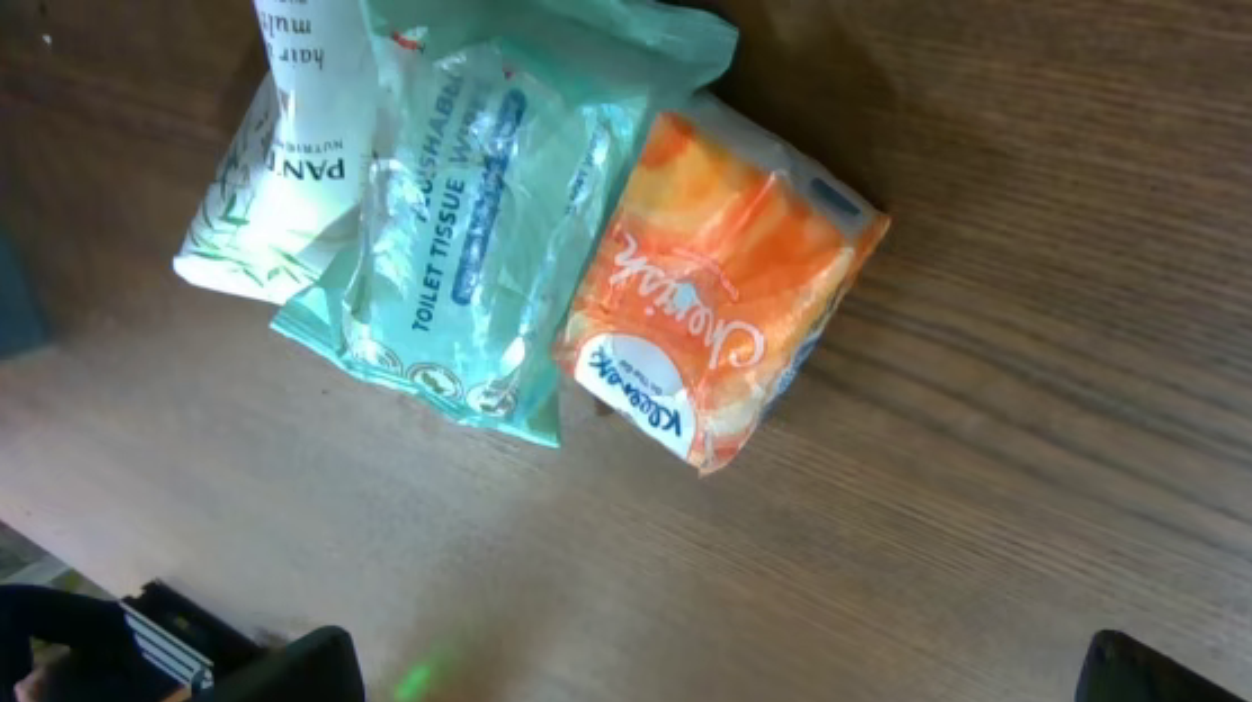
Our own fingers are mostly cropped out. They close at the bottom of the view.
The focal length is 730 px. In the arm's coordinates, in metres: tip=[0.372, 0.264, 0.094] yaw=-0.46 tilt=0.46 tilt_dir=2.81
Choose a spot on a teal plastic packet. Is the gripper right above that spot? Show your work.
Teal plastic packet: pixel (525, 82)
Where the gripper would land: (900, 375)
Offset right in the image: about -0.075 m
Offset up in the image: about 0.064 m
Image right, in the arm's axes = (cos(yaw), sin(yaw)) = (cos(-0.46), sin(-0.46)) = (0.896, -0.444)
Image up, in the arm's axes = (-sin(yaw), cos(yaw)) = (0.444, 0.896)
Move = offset right * image right + offset up * image up = -0.075 * (0.896, -0.444) + 0.064 * (0.444, 0.896) = (-0.039, 0.091) m
New position = tip + move = (0.372, 0.264) + (-0.039, 0.091) = (0.333, 0.355) m
Length of the move = sqrt((-0.039)^2 + 0.091^2) = 0.099 m
Lined up (within 0.02 m)? 0.099 >= 0.02, so no
